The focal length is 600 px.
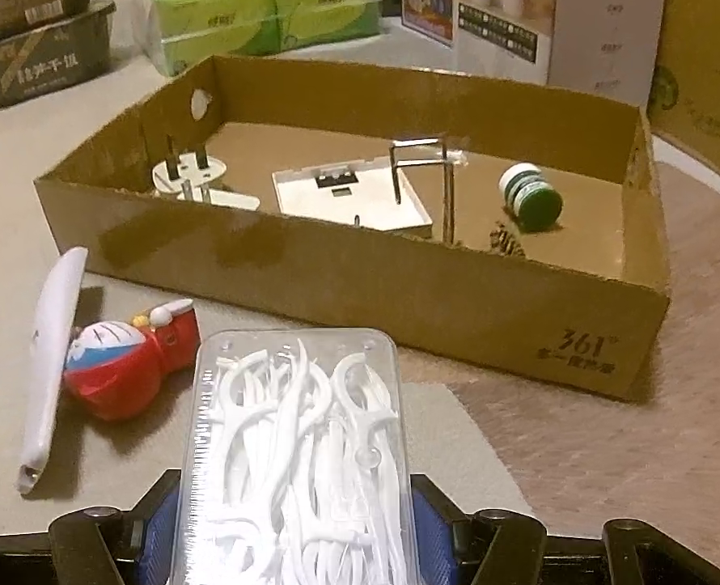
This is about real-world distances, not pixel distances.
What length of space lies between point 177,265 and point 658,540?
27.8cm

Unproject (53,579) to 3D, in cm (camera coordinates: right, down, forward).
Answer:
(-4.7, 4.4, 7.7)

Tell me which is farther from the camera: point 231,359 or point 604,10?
point 604,10

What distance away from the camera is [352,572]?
0.109 metres

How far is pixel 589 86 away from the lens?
447 mm

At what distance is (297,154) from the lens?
0.448 meters

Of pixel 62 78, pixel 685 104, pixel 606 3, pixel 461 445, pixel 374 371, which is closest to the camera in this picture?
pixel 374 371

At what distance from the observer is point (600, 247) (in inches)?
14.07

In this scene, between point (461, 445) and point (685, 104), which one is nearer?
point (461, 445)

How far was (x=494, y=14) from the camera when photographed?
453 millimetres

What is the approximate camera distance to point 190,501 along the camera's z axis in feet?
0.388

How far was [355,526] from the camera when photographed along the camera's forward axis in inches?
4.57

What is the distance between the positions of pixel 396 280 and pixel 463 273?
0.102ft

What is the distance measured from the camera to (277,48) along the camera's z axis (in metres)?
0.647

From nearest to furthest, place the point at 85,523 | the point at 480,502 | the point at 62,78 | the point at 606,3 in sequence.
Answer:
the point at 85,523
the point at 480,502
the point at 606,3
the point at 62,78

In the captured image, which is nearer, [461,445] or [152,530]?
[152,530]

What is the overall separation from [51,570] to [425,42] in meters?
0.700

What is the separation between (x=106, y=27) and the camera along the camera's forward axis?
628mm

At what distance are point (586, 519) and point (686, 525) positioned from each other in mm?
47

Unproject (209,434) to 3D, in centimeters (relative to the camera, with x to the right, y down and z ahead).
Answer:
(-3.4, 3.2, 13.1)

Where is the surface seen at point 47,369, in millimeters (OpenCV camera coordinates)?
(-141, 33, 247)

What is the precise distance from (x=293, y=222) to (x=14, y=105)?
53.8 cm

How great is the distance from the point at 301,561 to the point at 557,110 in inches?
14.71
